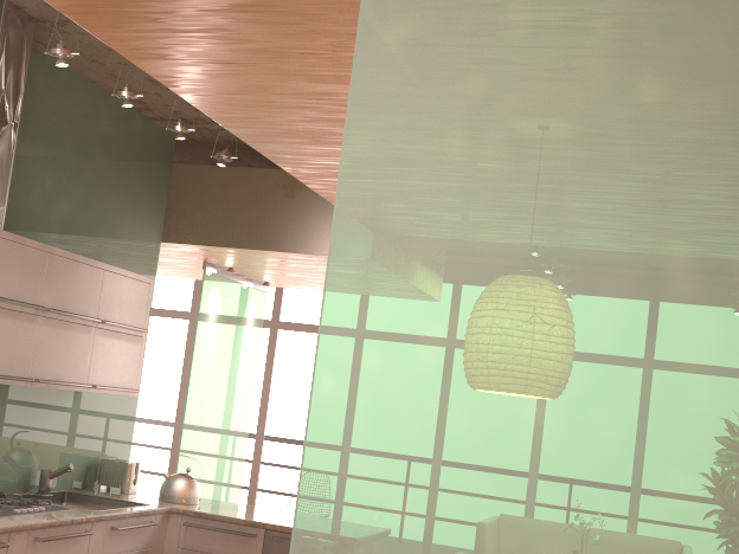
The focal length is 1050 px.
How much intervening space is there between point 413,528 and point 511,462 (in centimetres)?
14

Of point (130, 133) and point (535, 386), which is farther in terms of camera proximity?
point (130, 133)

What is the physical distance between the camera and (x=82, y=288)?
5.77 metres

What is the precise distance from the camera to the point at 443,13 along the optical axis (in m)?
1.33

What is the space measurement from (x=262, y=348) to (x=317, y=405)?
10576mm

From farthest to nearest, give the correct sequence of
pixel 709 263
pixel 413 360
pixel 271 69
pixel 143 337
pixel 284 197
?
pixel 284 197 → pixel 143 337 → pixel 271 69 → pixel 413 360 → pixel 709 263

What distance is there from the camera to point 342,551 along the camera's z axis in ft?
4.14

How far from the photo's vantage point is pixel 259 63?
3692mm

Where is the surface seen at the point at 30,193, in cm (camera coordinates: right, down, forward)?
(-192, -47, 588)

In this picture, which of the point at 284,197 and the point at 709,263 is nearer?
the point at 709,263

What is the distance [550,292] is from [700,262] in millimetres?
172

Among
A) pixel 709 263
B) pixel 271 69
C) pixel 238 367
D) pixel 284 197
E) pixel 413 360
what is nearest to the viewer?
pixel 709 263

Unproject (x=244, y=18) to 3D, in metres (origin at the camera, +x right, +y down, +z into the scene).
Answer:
(-0.39, -0.80, 3.27)

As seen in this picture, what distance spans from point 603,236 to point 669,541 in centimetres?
35

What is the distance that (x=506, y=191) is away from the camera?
1.27 meters

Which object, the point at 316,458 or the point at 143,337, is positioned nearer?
the point at 316,458

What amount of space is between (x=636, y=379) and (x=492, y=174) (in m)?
0.30

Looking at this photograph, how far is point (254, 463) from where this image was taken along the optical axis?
11.6 metres

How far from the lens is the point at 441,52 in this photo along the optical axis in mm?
1325

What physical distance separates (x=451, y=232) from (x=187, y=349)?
11014 millimetres

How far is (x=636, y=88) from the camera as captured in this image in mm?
1250

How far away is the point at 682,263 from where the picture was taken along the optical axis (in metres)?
1.20

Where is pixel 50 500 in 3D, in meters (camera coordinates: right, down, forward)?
(-1.88, 1.31, 6.07)
